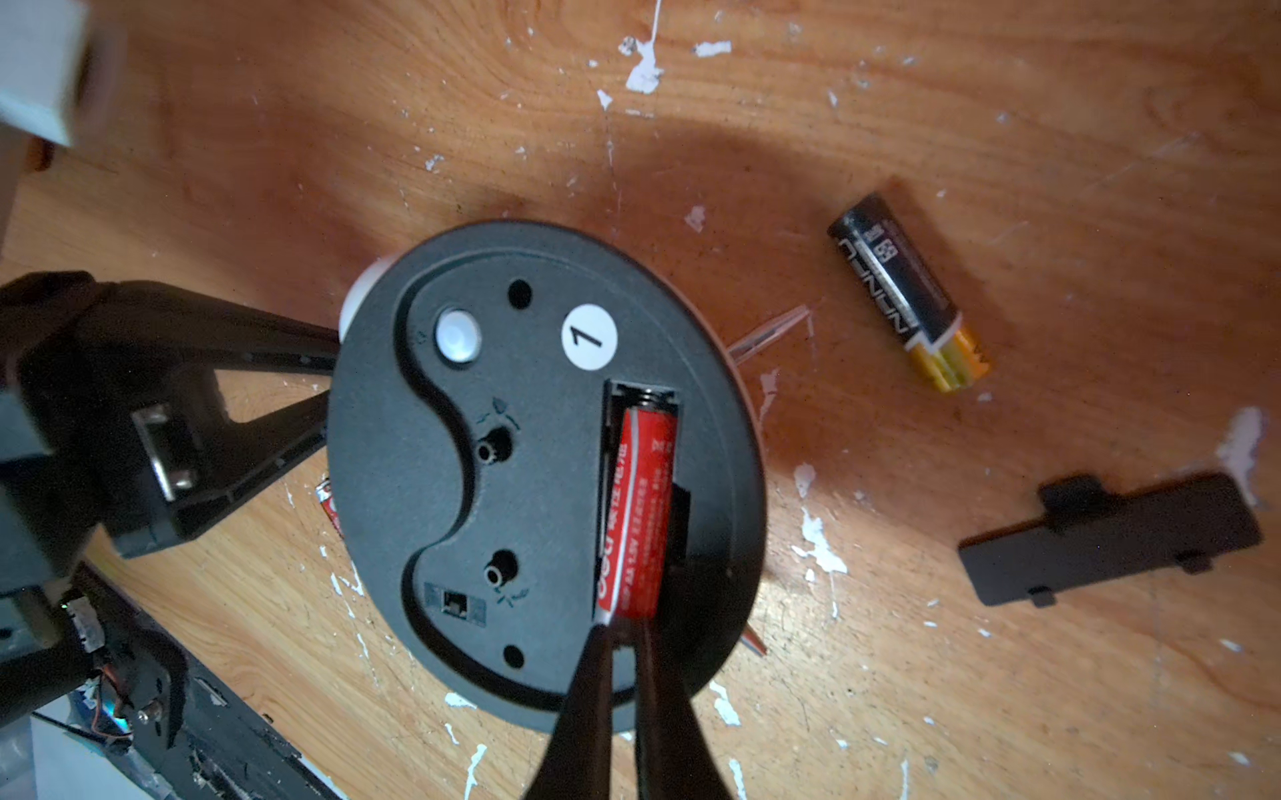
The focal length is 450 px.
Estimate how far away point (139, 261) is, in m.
0.243
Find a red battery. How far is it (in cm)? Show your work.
Location: (642, 505)
Endpoints: (625, 617), (653, 410)
Span in the image = sqrt((653 - 625)^2 + (617 - 410)^2) = 209 px
Real span: about 4.1 cm
Depth = focal length * real span / span in the image = 450 * 4.1 / 209 = 8.8 cm
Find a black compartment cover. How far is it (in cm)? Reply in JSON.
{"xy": [1109, 538], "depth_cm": 10.9}
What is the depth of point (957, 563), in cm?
12.4
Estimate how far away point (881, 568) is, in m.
0.131
